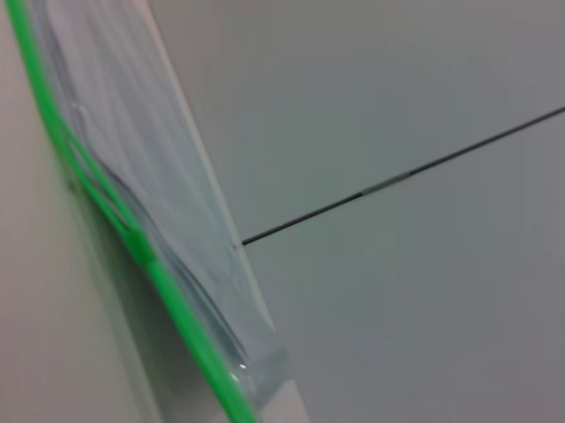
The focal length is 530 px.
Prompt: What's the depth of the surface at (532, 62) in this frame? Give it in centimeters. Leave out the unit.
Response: 42.4

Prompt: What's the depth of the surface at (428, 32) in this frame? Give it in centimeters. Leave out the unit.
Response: 45.2

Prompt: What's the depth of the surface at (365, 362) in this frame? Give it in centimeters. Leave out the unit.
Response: 45.7

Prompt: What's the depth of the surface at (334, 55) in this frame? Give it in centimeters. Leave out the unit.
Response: 47.2

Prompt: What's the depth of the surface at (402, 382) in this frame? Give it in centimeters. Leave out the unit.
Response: 45.3

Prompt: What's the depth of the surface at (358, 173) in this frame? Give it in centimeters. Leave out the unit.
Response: 46.2

